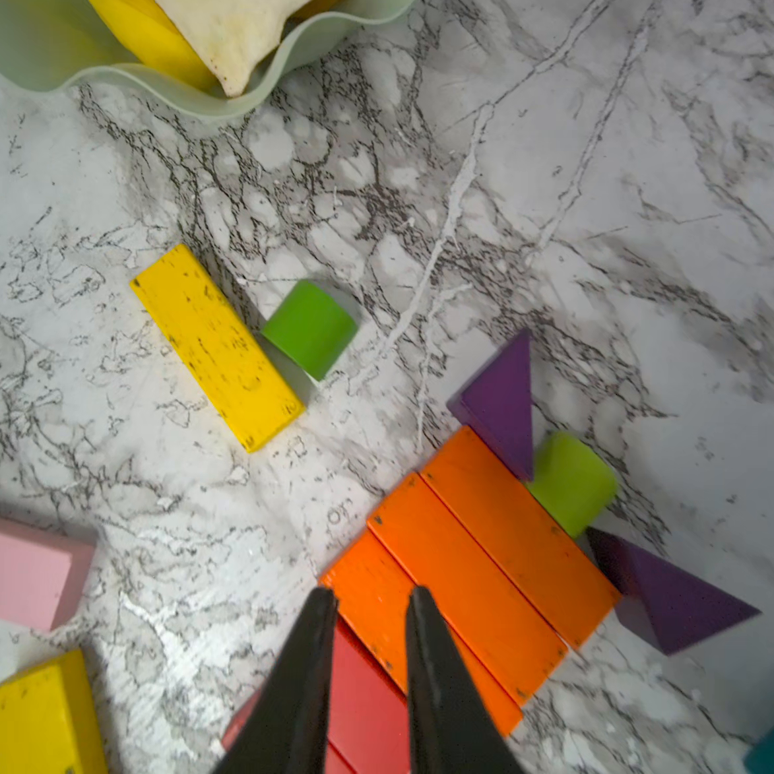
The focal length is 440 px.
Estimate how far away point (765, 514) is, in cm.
19.8
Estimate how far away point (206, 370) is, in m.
0.190
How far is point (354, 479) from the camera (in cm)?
19.9
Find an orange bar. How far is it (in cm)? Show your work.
Pixel: (530, 547)
Edge pixels: (494, 560), (547, 513)
Apparent span = √((547 - 494)² + (560 - 513)²) = 71 px
Physical span ≈ 2.9 cm
Distance = focal length × physical span / apparent span = 440 × 2.9 / 71 = 18.0 cm
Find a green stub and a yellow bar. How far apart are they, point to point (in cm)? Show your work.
Green stub: pixel (310, 326), depth ≈ 19.3 cm
Yellow bar: pixel (253, 398), depth ≈ 18.9 cm
Offset in the image plane ≈ 3.7 cm
Depth offset = 19.3 - 18.9 = 0.4 cm
Total distance = √(offset in the image plane² + depth offset²) = √(3.7² + 0.4²) = 3.7 cm
